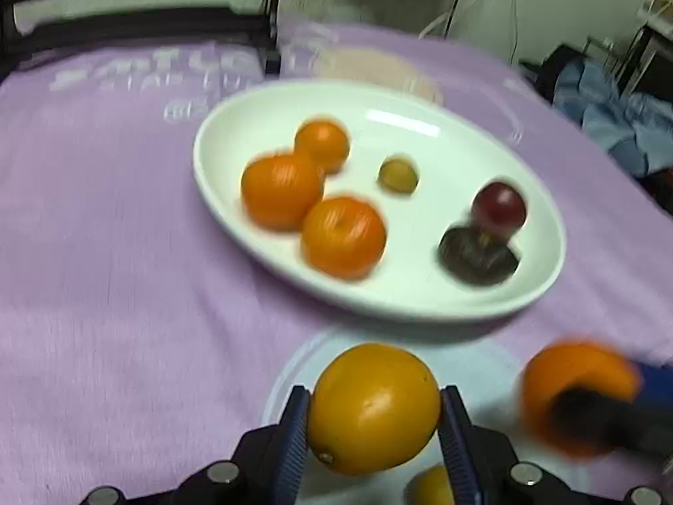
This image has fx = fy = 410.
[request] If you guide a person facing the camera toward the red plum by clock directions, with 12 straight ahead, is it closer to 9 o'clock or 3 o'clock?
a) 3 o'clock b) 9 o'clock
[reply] b) 9 o'clock
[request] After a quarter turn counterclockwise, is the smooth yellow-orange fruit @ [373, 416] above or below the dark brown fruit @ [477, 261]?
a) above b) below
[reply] b) below
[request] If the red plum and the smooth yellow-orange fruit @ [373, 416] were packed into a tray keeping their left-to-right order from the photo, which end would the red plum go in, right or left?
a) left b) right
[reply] b) right
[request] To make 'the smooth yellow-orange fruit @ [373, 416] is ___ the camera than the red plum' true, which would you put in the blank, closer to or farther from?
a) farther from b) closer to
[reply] b) closer to
